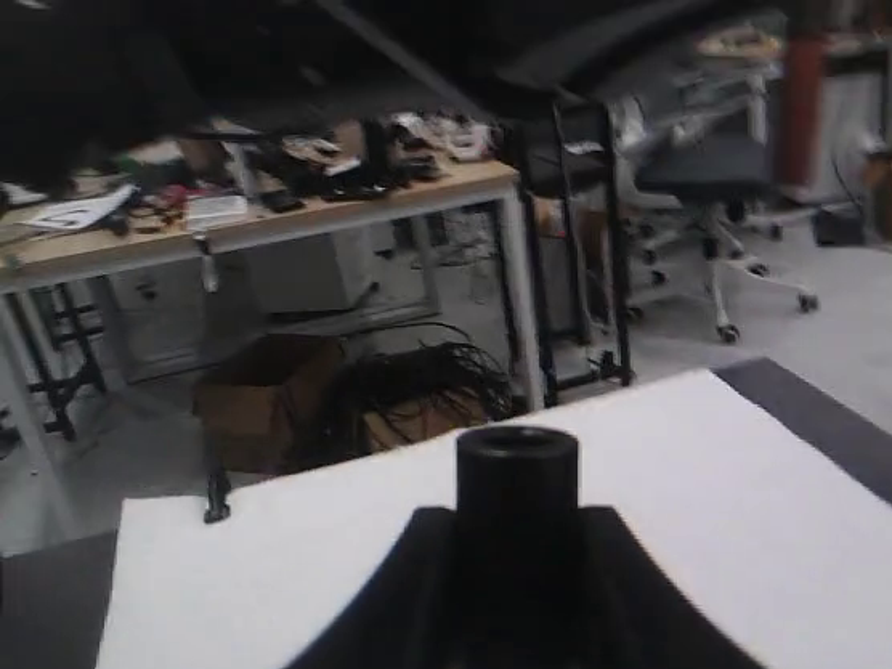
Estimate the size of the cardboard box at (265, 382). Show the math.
Real size ≈ 40.0 cm
Opposite edges: (218, 456), (296, 336)
Size in the image = √((296 − 218)² + (456 − 336)²) = 143 px
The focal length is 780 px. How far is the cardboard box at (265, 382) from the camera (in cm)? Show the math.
Distance = focal length × real size / size in the image = 780 × 40.0 / 143 = 218.2 cm
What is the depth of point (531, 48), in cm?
17.0
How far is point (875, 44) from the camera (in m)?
3.296
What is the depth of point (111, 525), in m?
1.951
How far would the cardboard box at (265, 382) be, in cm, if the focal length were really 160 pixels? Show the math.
Distance = focal length × real size / size in the image = 160 × 40.0 / 143 = 44.8 cm
